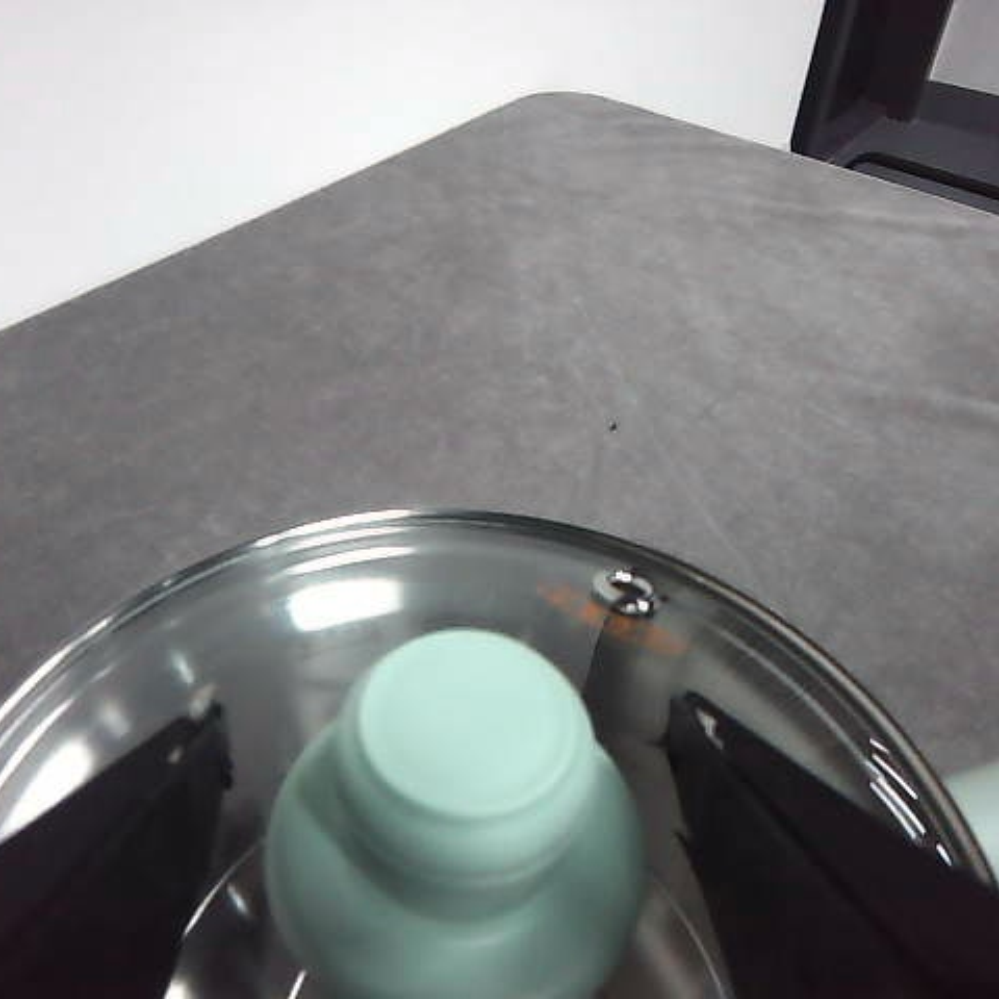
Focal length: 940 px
How far apart sideways are the gripper tips and the lid at (277, 623), and in what direction? In centimetres, please. left 3.4
Estimate how much forward motion is left before the fingertips draw level with the lid at (277, 623). In centimetres, please. Just the number. 5.5
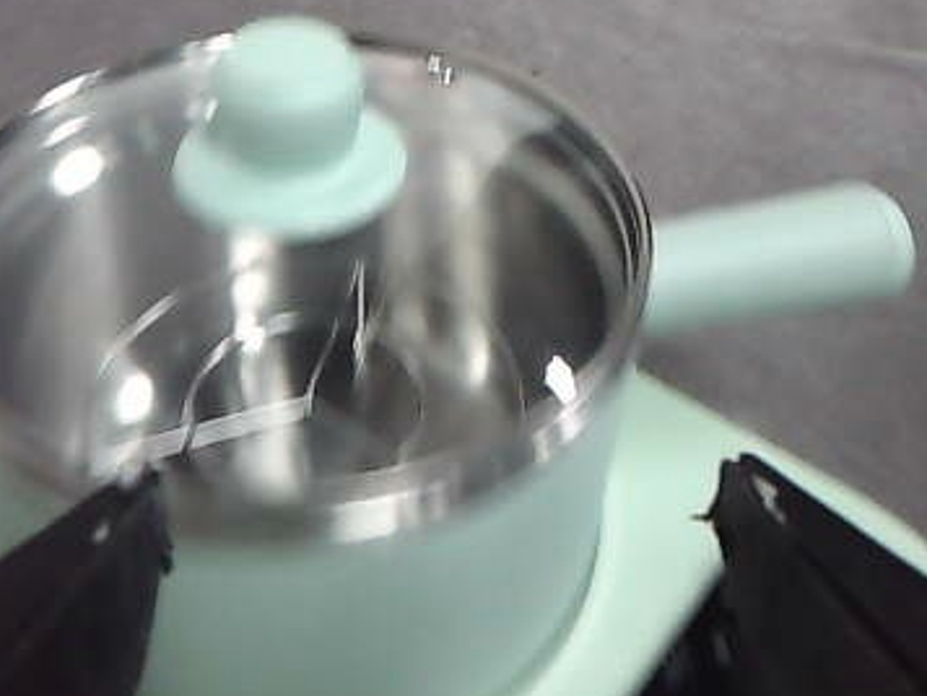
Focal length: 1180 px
How far apart sideways are the gripper tips and the lid at (240, 328), and in what direction? In centimetres, please. left 5.0
Estimate how much forward motion is left before the fingertips draw level with the lid at (240, 328). In centimetres, please. Just the number. 14.2
